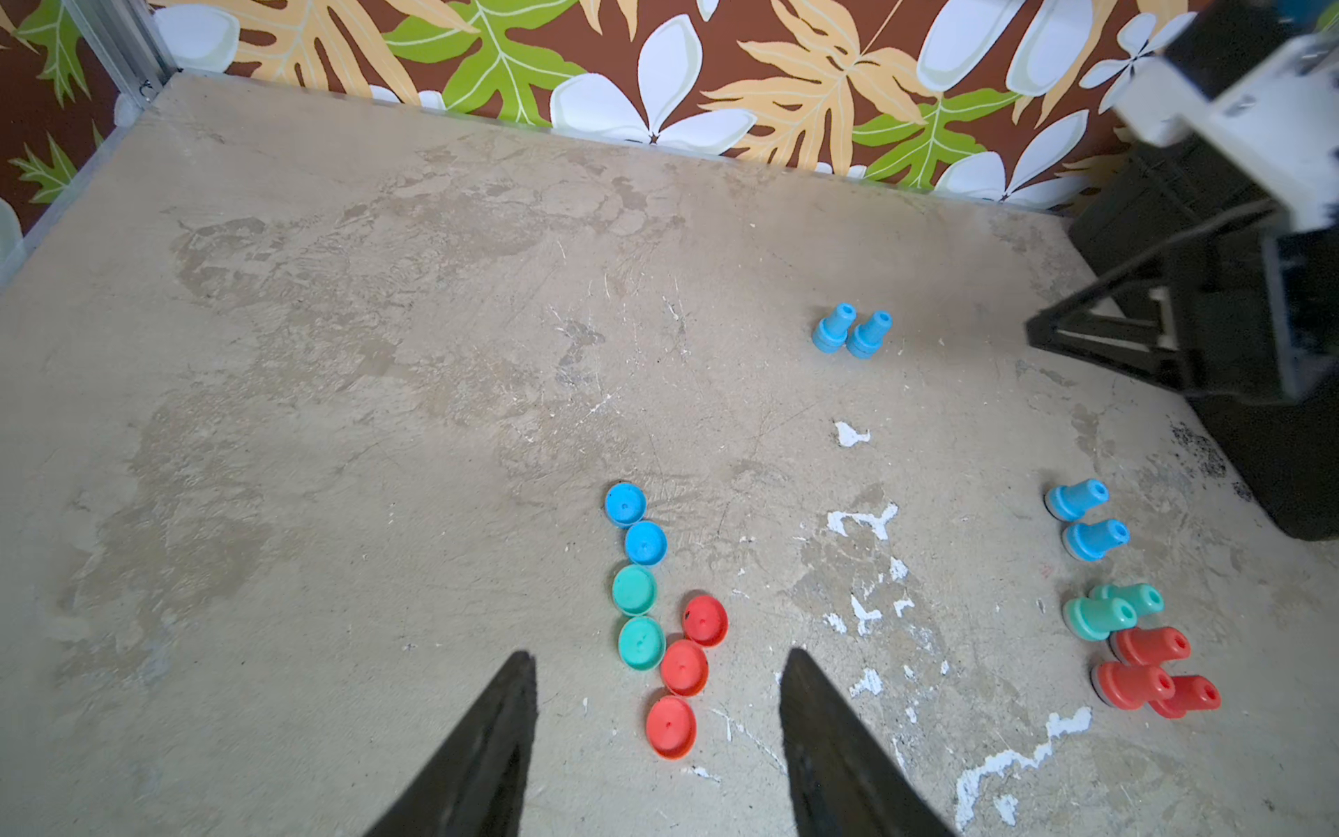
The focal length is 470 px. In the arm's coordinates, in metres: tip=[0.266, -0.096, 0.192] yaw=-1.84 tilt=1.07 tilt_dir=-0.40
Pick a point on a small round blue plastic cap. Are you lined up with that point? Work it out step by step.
Small round blue plastic cap: at (625, 501)
Where the gripper would land, going straight down: (585, 718)
Offset right in the picture ≈ 0.015 m
Offset up in the picture ≈ 0.111 m
Picture right, in the arm's axes = (cos(yaw), sin(yaw)) = (cos(-1.84), sin(-1.84)) = (-0.266, -0.964)
Picture up, in the arm's axes = (-sin(yaw), cos(yaw)) = (0.964, -0.266)
Move = offset right × picture right + offset up × picture up = 0.015 × (-0.266, -0.964) + 0.111 × (0.964, -0.266) = (0.103, -0.044) m
Goal = tip + move = (0.266, -0.096) + (0.103, -0.044) = (0.369, -0.140) m
Distance to move = √(0.103² + (-0.044)²) = 0.112 m
Lined up (within 0.02 m)? 0.112 ≥ 0.02, so no
